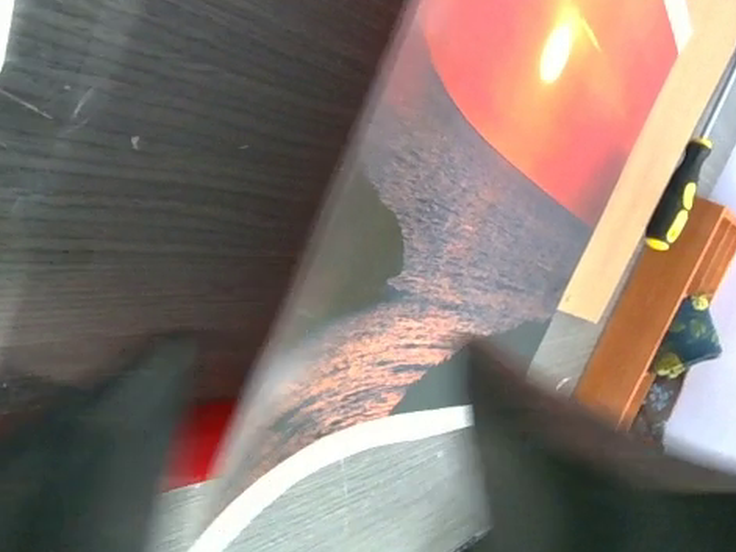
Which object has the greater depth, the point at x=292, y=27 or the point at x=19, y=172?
The point at x=292, y=27.
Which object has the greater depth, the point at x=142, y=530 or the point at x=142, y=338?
The point at x=142, y=338.
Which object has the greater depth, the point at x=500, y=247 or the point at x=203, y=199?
The point at x=500, y=247.
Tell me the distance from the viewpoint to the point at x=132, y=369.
0.112 m.
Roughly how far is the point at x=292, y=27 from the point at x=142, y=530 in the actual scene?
0.138 m.
